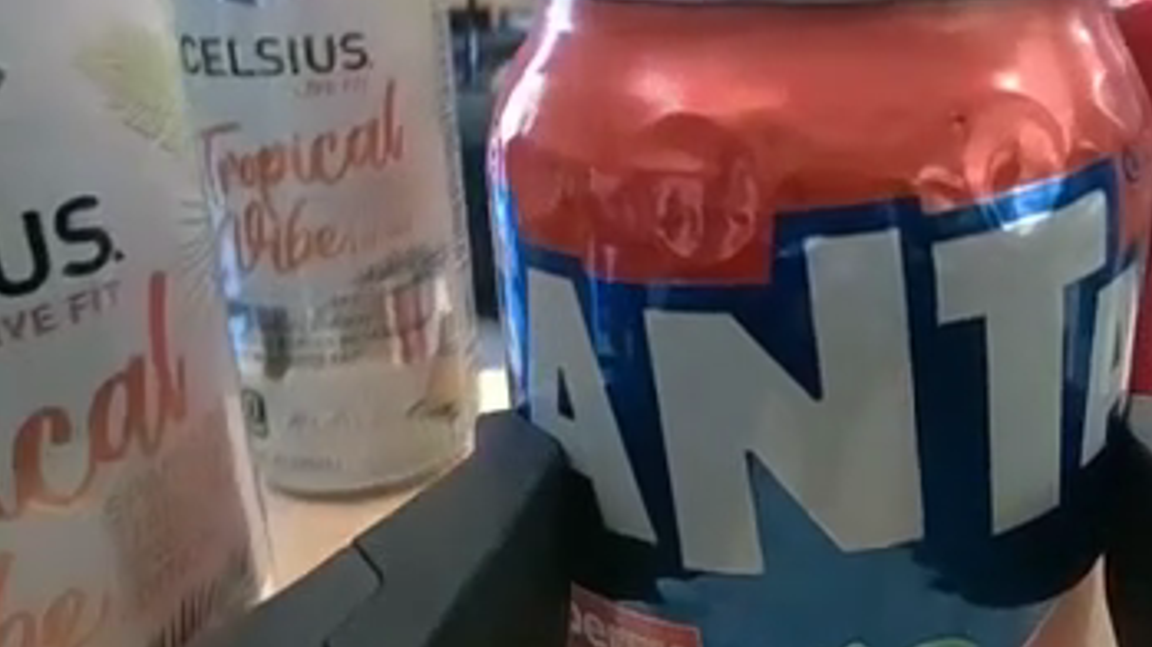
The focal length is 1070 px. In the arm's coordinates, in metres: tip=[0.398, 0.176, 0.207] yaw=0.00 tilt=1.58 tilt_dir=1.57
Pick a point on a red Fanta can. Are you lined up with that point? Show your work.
Red Fanta can: at (820, 374)
Spot straight below the gripper: (809, 465)
Gap right in the picture ≈ -0.002 m
Gap up in the picture ≈ -0.021 m (measured parallel to the ground, though from here the point appears above the landing spot)
Picture right, in the arm's axes = (cos(yaw), sin(yaw)) = (cos(0.00), sin(0.00)) = (1.000, 0.000)
Picture up, in the arm's axes = (-sin(yaw), cos(yaw)) = (0.000, 1.000)
Move = gap right × picture right + gap up × picture up = -0.002 × (1.000, 0.000) + (-0.021) × (0.000, 1.000) = (-0.002, -0.021) m
Target = tip + move = (0.398, 0.176) + (-0.002, -0.021) = (0.396, 0.155) m
Length of the move = √((-0.002)² + (-0.021)²) = 0.021 m
Lined up (within 0.02 m)? 0.021 ≥ 0.02, so no
